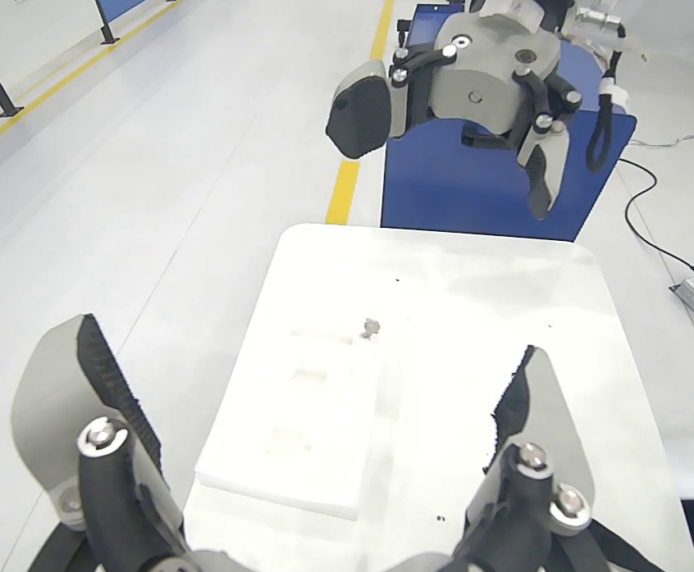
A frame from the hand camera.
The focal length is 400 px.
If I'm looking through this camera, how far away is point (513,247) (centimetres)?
The camera is 77.4 cm from point (513,247).
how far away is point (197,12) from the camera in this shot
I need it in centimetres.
Maybe 417.3 cm.
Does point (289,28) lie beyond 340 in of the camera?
No
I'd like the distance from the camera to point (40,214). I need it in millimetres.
About 1897 mm from the camera.
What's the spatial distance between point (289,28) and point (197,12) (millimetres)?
Straight line: 1302 mm.
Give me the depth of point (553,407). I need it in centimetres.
Somewhere near 9.6 cm.
